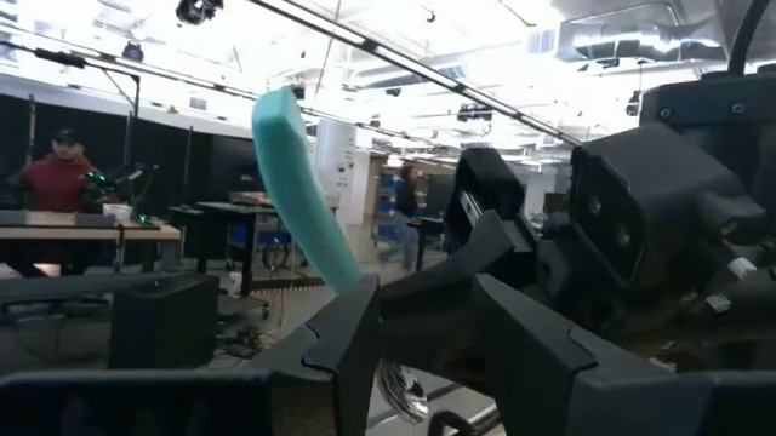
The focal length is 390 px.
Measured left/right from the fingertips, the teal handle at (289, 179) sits 3.5 cm to the left.
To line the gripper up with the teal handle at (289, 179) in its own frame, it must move 3.2 cm up.
